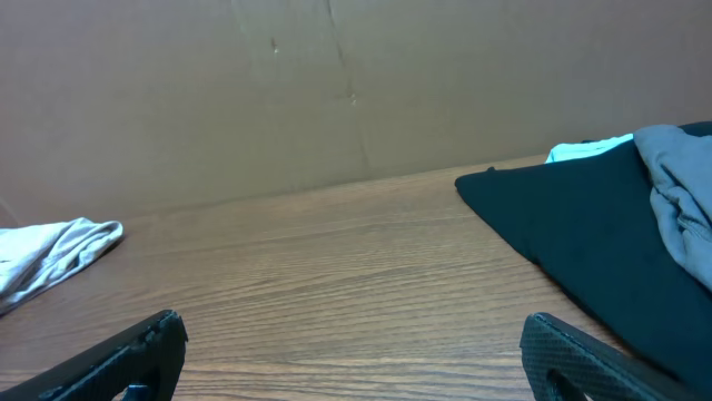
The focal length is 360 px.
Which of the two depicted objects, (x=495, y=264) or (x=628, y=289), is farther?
(x=495, y=264)

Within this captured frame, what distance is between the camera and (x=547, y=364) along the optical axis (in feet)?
0.274

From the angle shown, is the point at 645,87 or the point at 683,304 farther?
the point at 645,87

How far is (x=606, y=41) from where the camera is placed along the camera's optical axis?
0.514 m

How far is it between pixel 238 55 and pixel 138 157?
29.6 centimetres

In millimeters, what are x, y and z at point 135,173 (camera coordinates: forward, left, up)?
(709, 430, 51)

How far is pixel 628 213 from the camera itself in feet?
1.208

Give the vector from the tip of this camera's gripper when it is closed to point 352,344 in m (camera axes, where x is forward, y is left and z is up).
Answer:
(0.231, 0.000, -0.097)

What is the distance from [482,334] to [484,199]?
0.217 metres

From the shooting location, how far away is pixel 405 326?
0.329 m

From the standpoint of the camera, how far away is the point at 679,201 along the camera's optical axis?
33.0 cm

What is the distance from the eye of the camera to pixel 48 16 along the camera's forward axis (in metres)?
0.583

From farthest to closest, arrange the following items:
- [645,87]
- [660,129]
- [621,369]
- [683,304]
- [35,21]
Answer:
[35,21]
[645,87]
[660,129]
[683,304]
[621,369]

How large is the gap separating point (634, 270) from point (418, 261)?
19.5cm

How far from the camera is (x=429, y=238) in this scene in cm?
44.5

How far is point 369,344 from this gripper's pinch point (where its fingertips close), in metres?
0.246

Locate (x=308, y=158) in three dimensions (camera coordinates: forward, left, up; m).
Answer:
(0.652, 0.079, 0.073)

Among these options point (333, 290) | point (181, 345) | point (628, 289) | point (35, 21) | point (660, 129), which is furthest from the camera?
point (35, 21)

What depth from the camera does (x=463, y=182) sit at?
0.522 m

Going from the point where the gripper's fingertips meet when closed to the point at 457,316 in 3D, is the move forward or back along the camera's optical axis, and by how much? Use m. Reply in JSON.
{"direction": "forward", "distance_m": 0.231}

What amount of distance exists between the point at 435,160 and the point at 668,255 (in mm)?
366

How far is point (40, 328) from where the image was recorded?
18.27 inches

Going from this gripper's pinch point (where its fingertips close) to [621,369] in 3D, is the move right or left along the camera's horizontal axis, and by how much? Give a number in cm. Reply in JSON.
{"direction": "right", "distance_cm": 4.8}

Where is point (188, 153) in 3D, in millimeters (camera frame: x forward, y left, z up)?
(674, 307, 86)

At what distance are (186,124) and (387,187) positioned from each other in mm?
378

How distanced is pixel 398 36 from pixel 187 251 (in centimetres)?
46.3

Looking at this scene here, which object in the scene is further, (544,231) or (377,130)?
(377,130)
